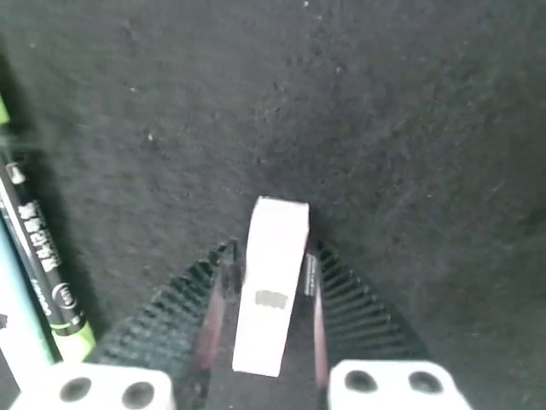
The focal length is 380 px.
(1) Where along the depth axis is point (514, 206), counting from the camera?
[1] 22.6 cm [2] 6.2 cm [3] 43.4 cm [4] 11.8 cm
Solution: [4]
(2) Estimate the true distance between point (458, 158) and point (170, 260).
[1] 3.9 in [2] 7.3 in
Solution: [1]
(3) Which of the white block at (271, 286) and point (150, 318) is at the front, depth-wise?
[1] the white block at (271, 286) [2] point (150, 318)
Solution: [2]
